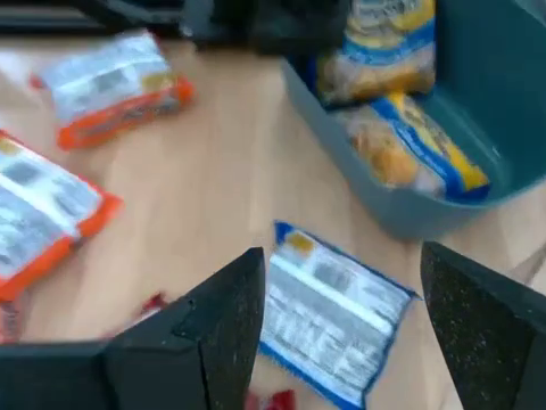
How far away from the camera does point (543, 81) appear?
302 mm

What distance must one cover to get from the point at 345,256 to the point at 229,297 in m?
0.24

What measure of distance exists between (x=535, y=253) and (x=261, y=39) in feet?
0.98

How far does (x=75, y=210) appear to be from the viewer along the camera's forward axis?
13.17 inches

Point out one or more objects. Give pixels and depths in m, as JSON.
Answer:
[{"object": "teal bin", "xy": [534, 91], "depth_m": 0.312}, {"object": "blue-yellow packet", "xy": [334, 308], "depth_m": 0.279}]

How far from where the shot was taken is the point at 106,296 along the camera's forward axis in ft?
1.05

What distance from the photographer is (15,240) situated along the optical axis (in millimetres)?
308

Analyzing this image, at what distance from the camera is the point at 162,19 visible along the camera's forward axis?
448 mm

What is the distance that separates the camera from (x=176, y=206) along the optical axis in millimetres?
356

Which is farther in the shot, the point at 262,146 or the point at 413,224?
the point at 262,146

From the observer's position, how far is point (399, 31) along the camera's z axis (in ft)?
1.18

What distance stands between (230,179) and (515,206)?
0.915 feet

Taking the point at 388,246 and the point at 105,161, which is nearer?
the point at 388,246

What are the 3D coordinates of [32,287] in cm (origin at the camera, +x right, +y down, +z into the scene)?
(-20.2, 7.0, 32.8)

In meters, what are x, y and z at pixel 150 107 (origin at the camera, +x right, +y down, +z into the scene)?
(-0.124, -0.100, 0.389)

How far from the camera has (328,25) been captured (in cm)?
21.0

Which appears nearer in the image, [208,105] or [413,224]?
[413,224]

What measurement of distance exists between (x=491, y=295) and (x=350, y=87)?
32.1cm
